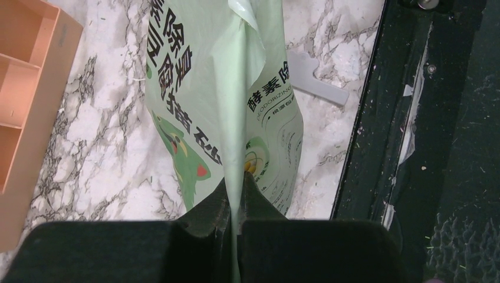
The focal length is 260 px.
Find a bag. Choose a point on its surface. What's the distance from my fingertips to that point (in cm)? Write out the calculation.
Where the fingertips would meet: at (239, 176), depth ≈ 14.9 cm
Bag: at (221, 102), depth ≈ 11.1 cm
Ahead = object depth - fingertip depth = 11.1 - 14.9 = -3.8 cm
Right of the fingertips ≈ -0.6 cm
Down from the fingertips ≈ -3.7 cm
Total distance = √(ahead² + right² + down²) = √((-3.8)² + (-0.6)² + (-3.7)²) = 5.3 cm
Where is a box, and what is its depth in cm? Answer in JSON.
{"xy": [40, 32], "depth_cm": 36.6}
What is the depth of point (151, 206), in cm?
34.2
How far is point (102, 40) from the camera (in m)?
0.365
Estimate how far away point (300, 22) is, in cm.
35.9
